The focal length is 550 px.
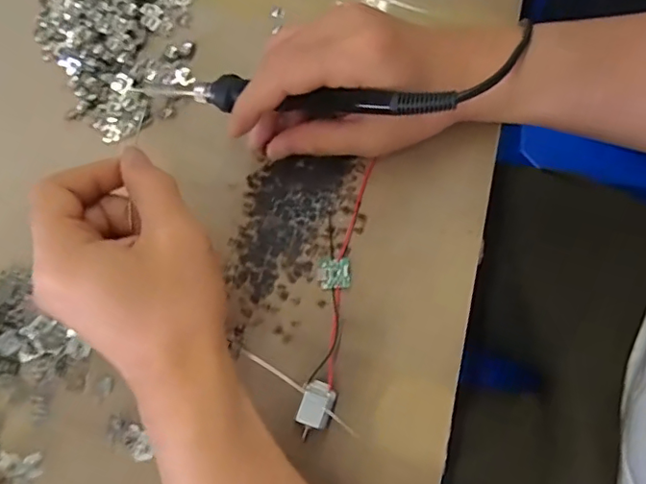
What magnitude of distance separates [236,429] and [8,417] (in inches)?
6.40

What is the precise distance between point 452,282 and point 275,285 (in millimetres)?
107

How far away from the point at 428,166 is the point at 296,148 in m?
0.084

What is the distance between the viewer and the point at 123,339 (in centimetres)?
24.2

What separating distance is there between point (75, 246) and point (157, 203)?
41 millimetres

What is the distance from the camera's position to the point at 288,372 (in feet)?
1.042

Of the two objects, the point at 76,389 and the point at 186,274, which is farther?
the point at 76,389

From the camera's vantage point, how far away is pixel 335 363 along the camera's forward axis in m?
0.320

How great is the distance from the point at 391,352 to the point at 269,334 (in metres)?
0.073

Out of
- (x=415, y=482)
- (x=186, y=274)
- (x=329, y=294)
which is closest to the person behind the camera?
(x=186, y=274)

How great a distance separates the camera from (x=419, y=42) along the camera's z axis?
0.989 ft

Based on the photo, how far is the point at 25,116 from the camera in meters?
0.385

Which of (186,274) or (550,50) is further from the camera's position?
(550,50)

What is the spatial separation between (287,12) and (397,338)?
240 mm

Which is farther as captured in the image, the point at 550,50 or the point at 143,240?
the point at 550,50

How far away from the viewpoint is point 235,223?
1.140 feet

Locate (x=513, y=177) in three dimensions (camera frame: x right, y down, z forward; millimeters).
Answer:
(177, -60, 507)

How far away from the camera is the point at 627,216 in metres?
0.500

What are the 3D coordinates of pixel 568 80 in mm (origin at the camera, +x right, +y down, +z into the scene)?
(146, -96, 325)

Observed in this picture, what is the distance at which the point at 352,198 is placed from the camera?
349 millimetres

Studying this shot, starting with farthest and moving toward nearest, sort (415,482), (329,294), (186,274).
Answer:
(329,294) → (415,482) → (186,274)

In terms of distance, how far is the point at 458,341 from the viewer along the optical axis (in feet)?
1.053

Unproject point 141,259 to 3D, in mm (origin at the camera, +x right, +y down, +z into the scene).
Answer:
(-81, 8, 244)
